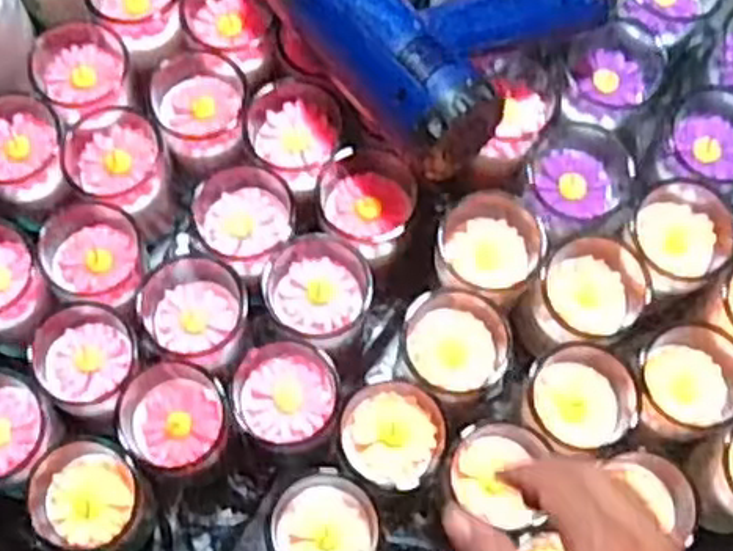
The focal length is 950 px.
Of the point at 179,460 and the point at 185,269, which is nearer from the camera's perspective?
the point at 179,460

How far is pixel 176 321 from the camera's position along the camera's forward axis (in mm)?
633

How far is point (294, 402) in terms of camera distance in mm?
607

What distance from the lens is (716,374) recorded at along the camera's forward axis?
0.643m

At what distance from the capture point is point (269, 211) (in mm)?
660

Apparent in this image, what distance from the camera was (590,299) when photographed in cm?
64.8

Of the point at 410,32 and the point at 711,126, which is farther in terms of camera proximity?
the point at 711,126

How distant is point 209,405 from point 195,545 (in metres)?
0.108

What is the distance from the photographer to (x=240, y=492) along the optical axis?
66.3 cm

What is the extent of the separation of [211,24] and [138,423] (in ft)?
0.988

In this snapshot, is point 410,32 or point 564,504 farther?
point 410,32

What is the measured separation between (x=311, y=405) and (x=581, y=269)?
0.206 metres

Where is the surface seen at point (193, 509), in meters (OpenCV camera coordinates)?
(-0.122, 0.165, 0.650)

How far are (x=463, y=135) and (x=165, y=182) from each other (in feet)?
0.729

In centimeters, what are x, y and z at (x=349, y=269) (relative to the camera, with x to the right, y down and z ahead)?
(-1.3, -0.4, 65.5)

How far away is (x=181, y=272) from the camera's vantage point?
0.699 meters

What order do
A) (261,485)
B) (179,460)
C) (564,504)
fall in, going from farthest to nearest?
(261,485) > (179,460) > (564,504)

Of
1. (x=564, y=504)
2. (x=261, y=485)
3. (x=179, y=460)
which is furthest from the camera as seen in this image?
(x=261, y=485)

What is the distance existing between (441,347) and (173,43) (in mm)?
308

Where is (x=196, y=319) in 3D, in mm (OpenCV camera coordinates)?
(-115, 30, 634)

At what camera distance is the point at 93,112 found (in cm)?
68.2

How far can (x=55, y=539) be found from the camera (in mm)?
573

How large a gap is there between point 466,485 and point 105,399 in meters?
0.240
